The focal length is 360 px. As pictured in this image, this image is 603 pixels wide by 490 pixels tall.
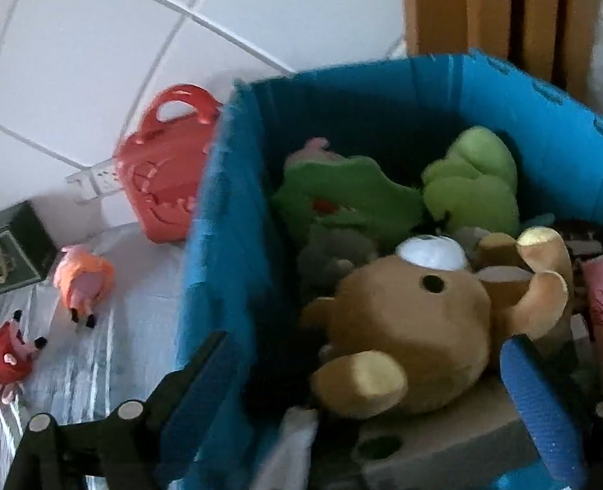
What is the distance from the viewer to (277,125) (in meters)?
0.543

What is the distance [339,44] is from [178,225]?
1.598 ft

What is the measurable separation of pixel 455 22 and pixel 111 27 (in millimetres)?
685

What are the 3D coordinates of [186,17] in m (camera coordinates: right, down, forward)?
(-0.244, -0.430, 0.576)

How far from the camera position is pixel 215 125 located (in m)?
0.590

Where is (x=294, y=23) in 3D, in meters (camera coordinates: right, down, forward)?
(-0.031, -0.434, 0.619)

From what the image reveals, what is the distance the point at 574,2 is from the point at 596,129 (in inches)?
21.49

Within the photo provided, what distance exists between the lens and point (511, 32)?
56.5 cm

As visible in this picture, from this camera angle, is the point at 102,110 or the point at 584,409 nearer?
the point at 584,409

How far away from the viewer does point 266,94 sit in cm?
51.3

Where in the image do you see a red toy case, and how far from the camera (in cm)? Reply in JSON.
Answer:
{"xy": [163, 175], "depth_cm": 61.3}

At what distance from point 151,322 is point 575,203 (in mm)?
655

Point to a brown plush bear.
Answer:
[414,333]

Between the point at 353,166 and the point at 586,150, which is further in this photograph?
the point at 353,166

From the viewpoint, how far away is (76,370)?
1.722 feet

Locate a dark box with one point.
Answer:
(5, 251)

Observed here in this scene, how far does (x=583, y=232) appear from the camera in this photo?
27.7 cm

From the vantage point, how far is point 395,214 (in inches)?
16.86

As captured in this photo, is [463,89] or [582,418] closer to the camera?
[582,418]

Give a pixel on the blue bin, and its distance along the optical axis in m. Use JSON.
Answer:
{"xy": [560, 146], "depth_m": 0.327}

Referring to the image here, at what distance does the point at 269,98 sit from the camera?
51.7cm
